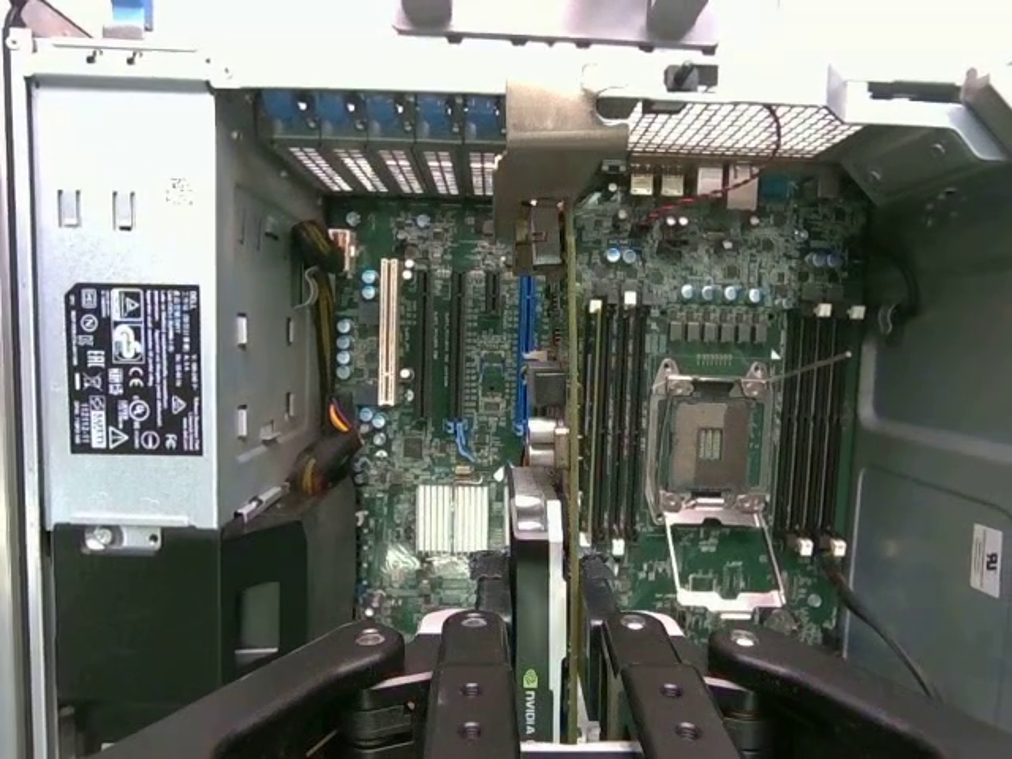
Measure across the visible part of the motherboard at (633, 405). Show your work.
Real span ≈ 30.9 cm
Endpoints: (351, 401), (853, 409)
Apparent span = √((853 - 351)² + (409 - 401)²) = 502 px
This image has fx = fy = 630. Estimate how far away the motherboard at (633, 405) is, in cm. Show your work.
Depth = focal length × real span / apparent span = 630 × 30.9 / 502 = 38.8 cm
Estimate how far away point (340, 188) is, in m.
0.354
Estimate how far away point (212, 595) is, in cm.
23.9
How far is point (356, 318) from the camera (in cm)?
37.6
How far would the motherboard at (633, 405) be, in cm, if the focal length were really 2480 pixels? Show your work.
Depth = focal length × real span / apparent span = 2480 × 30.9 / 502 = 152.7 cm
